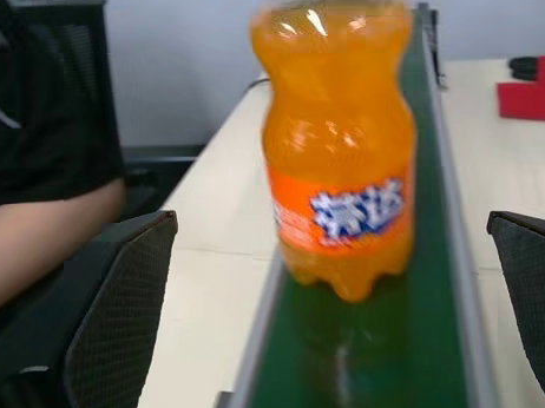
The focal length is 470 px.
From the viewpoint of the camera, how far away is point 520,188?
35.7cm

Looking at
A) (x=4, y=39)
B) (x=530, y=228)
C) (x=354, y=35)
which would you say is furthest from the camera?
(x=4, y=39)

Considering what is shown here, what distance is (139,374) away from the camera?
7.8 centimetres

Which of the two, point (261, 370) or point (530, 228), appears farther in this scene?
point (261, 370)

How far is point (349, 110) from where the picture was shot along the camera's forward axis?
15.6 cm

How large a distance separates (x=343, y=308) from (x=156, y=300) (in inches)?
4.35

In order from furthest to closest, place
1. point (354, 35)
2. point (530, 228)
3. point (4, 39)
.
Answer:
point (4, 39) → point (354, 35) → point (530, 228)

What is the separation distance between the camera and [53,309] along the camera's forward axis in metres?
0.07

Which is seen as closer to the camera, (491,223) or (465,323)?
(491,223)

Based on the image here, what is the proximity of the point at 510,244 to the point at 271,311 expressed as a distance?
11.6 centimetres

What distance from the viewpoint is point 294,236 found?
0.18m

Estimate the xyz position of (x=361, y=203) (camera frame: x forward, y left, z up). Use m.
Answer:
(0.165, -0.032, 0.000)

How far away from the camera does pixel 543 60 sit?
0.51 m

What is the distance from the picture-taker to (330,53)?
146mm

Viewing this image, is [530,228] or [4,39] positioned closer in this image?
[530,228]

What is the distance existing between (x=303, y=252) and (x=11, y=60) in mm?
393

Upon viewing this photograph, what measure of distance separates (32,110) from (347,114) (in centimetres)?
39.5

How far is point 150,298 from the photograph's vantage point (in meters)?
0.09

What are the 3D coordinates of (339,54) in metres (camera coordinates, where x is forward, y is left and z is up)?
(0.146, -0.021, 0.048)

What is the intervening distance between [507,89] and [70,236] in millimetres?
479

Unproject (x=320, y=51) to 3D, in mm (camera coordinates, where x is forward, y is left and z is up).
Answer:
(146, -15, 49)

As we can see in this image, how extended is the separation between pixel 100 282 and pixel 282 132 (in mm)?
109

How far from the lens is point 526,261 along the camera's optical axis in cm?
8.7
